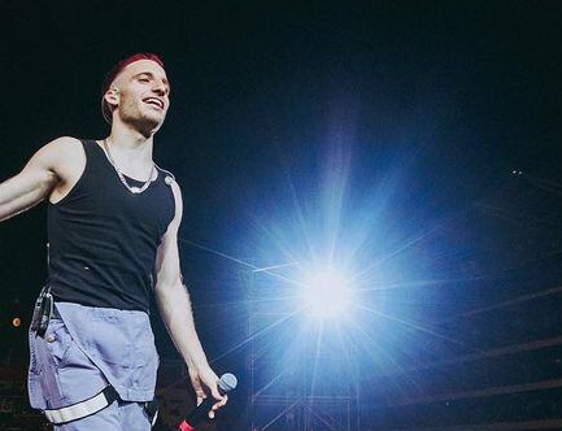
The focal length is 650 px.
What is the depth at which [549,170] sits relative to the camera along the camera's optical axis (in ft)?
84.6

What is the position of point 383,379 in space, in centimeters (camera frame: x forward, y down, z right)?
(4246, 1053, 621)

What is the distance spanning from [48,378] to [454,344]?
124 feet

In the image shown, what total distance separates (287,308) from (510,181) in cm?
913

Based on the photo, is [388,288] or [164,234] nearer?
[164,234]

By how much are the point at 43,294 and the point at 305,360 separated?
25.0 meters

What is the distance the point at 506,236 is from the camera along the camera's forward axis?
3404 cm

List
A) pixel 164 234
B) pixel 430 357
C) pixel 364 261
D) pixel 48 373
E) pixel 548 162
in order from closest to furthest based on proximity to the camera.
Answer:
pixel 48 373
pixel 164 234
pixel 548 162
pixel 364 261
pixel 430 357

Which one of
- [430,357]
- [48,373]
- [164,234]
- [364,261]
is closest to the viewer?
[48,373]

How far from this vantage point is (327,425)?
23.6 m

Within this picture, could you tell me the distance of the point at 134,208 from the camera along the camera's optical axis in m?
2.49

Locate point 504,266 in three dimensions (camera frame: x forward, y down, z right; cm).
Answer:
(3566, 286, 1066)

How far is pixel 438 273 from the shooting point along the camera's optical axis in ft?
127

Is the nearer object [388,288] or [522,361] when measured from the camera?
[522,361]

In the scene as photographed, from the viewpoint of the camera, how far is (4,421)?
3077 cm

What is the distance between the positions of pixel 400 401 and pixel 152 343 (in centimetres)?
4052

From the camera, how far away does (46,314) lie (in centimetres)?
224

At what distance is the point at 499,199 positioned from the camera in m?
29.0

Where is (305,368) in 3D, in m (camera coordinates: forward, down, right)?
(25.08, 5.87, 0.84)

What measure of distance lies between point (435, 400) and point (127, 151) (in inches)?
1500

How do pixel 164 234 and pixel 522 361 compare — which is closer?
pixel 164 234

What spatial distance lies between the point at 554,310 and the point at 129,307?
33290 mm

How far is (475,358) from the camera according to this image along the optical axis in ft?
119
